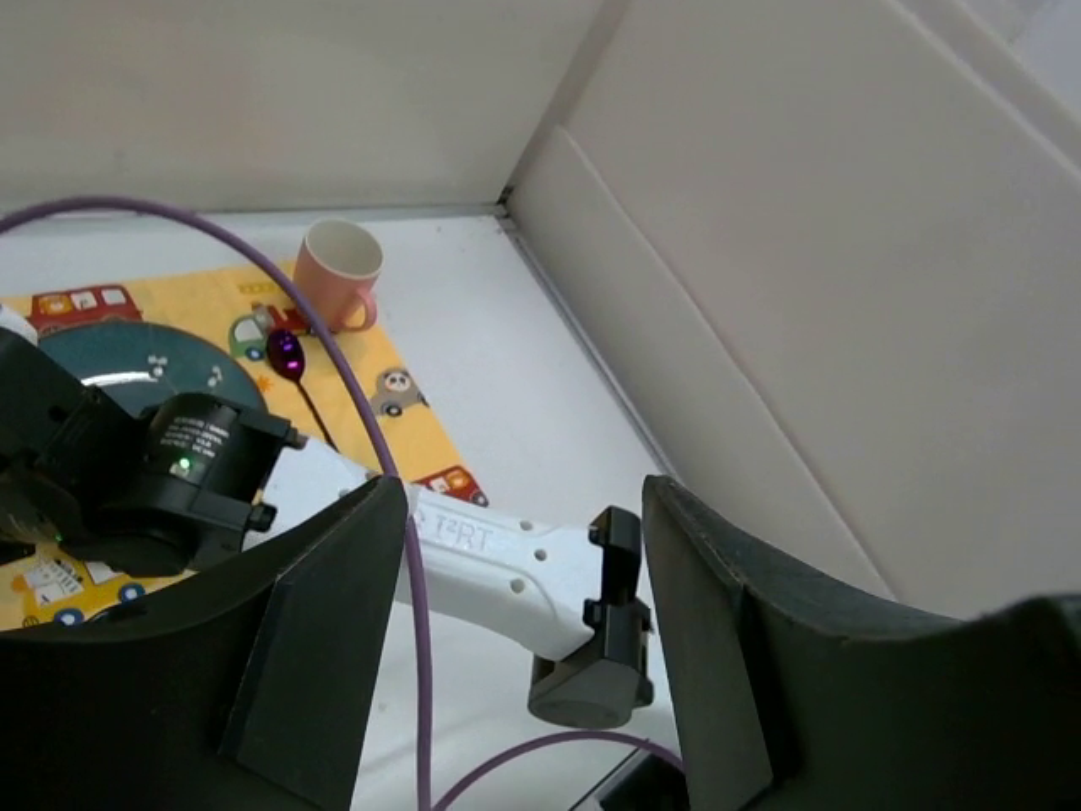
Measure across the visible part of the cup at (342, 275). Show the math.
Actual size ≈ 8.6 cm
Edges: (294, 270), (375, 279)
Size in pixels = sqrt((375 - 294)^2 + (279 - 270)^2) = 81 px
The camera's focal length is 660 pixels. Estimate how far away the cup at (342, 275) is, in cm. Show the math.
Depth = focal length * actual size / size in pixels = 660 * 8.6 / 81 = 70.1 cm
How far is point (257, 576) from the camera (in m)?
0.088
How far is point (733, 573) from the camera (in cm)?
8.7
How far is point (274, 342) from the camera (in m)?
0.669
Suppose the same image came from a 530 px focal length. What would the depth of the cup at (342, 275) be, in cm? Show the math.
Depth = focal length * actual size / size in pixels = 530 * 8.6 / 81 = 56.3 cm
